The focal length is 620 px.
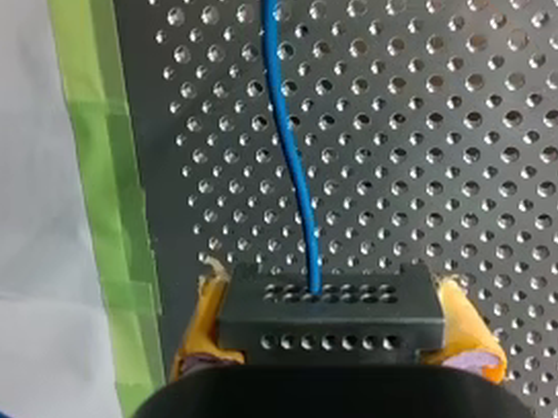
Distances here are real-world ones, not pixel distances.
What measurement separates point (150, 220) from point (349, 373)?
338 mm

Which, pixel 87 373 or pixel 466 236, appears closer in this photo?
pixel 466 236

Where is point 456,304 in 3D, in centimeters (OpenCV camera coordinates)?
(3.6, 1.9, 12.2)

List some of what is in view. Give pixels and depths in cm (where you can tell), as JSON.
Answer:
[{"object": "blue cable", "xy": [288, 140]}, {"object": "connector", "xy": [331, 304], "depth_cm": 11.5}]

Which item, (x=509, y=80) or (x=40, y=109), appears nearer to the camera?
(x=509, y=80)

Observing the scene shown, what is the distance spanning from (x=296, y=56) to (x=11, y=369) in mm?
357

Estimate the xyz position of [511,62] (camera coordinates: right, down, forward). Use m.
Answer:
(0.119, -0.075, 0.310)

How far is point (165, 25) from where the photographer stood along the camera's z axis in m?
0.349

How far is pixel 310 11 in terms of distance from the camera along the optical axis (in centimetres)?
32.5

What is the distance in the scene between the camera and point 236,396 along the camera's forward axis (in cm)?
8.2

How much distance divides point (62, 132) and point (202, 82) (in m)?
0.103

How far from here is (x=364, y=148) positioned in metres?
0.351

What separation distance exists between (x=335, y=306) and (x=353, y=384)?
1.28 inches

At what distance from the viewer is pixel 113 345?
0.467m

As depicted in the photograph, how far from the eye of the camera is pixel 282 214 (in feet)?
1.252

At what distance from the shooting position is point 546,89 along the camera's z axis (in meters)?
0.311

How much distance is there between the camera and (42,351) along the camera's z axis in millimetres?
494

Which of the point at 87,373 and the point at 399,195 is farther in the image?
the point at 87,373
